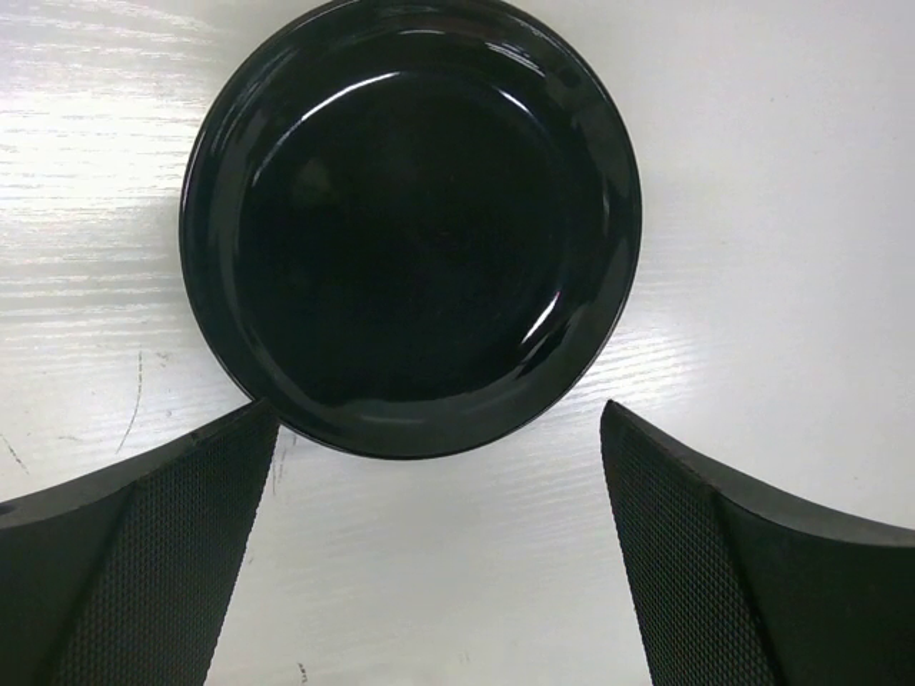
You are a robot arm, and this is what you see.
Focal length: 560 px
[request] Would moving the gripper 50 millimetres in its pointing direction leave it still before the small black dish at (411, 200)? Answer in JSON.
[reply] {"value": true}
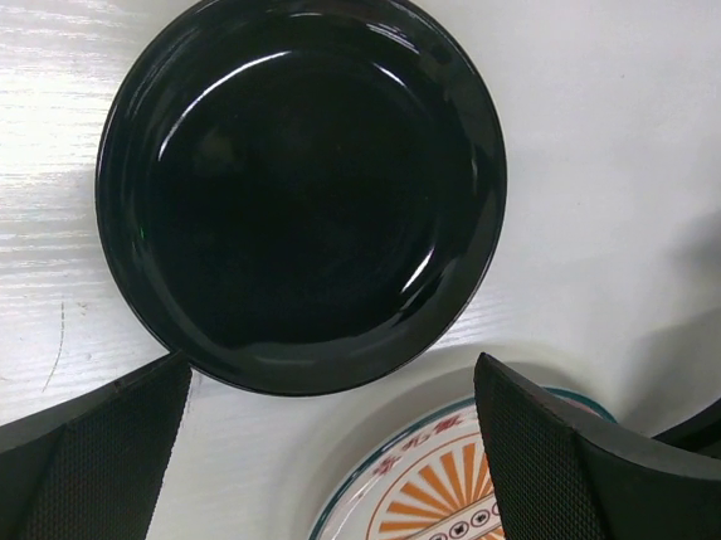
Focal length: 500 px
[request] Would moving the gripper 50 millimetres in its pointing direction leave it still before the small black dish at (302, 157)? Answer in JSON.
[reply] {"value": true}
